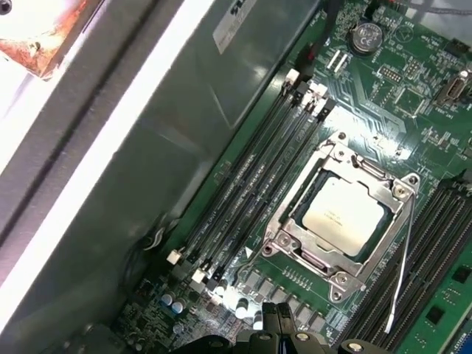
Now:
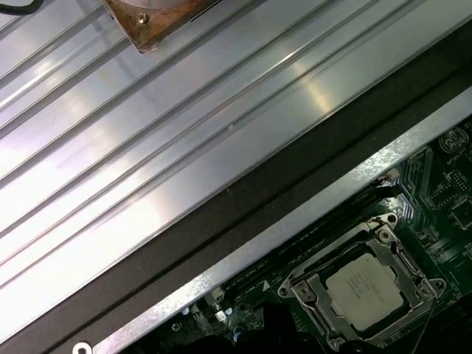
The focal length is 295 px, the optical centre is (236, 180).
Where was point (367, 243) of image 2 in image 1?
[326, 167]
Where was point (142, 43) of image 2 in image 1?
[43, 70]
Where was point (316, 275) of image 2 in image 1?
[291, 220]
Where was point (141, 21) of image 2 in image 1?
[33, 50]
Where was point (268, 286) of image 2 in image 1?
[251, 251]
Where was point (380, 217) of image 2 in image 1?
[330, 138]
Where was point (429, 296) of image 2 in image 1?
[407, 194]
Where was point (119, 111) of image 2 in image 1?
hidden
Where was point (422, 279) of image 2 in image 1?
[393, 181]
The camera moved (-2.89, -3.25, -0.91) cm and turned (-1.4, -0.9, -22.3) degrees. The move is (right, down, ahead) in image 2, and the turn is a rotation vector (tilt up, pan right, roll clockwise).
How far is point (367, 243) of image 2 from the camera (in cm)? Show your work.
In image 1: (326, 167)
Lens distortion: small
With the camera's turn undone = (326, 167) rotated by (1.4, 0.9, 22.3) degrees = (331, 196)
Disparity in y = 196 - 243 = -47 px
Pixels from centre = 196 - 180 = 16 px
Depth = (focal length * move down - pixels from centre * move ahead) / disparity = (295 * (-3.25) - 16 * (-0.91)) / (-47) = (-958.75 - (-14.56)) / (-47) = -944.19 / (-47) = 20.1 cm
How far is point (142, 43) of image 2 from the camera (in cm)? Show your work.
In image 1: (43, 70)
Lens distortion: small
With the camera's turn undone = (43, 70) rotated by (1.4, 0.9, 22.3) degrees = (105, -2)
Disparity in y = -2 - 43 = -45 px
Pixels from centre = -2 - 180 = -182 px
Depth = (focal length * move down - pixels from centre * move ahead) / disparity = (295 * (-3.25) - (-182) * (-0.91)) / (-45) = (-958.75 - 165.62) / (-45) = -1124.37 / (-45) = 25.0 cm
